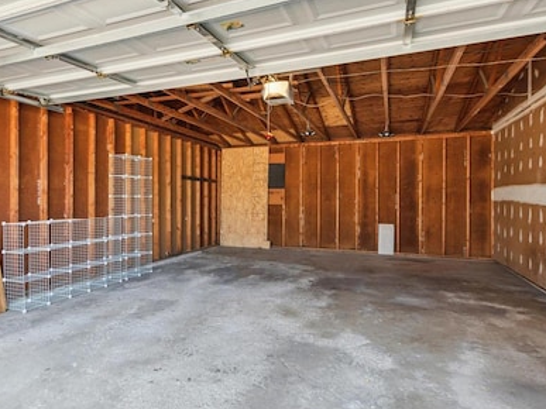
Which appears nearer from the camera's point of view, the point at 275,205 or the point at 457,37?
the point at 457,37

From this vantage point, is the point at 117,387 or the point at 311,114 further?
the point at 311,114

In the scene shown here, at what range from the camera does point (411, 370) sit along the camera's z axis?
2.90m

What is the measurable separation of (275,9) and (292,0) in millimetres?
191

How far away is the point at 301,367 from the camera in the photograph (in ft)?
9.27

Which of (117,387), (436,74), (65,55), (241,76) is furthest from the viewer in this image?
(436,74)

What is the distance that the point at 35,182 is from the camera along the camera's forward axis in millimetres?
4380

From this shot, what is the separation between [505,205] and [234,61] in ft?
20.6

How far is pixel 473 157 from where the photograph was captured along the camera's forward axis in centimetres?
863

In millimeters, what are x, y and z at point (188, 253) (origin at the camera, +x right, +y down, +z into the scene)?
(-1997, 1100, 8125)

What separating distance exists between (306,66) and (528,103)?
4188mm

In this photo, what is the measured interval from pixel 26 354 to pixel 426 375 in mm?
3064

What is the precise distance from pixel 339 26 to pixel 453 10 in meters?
0.70

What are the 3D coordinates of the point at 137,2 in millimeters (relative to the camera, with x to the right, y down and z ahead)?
(-874, -1301, 2122)

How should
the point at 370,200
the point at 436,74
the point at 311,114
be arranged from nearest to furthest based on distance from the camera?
the point at 436,74, the point at 311,114, the point at 370,200

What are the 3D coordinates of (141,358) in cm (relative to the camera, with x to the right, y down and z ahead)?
(-105, 121, 277)

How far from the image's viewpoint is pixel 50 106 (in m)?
4.40

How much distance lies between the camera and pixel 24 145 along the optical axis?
4231 mm

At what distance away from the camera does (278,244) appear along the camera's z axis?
9.90 m

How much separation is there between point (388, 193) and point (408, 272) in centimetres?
280

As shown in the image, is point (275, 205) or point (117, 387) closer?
point (117, 387)

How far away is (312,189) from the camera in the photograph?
9659 millimetres

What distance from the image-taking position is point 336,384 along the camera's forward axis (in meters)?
2.61
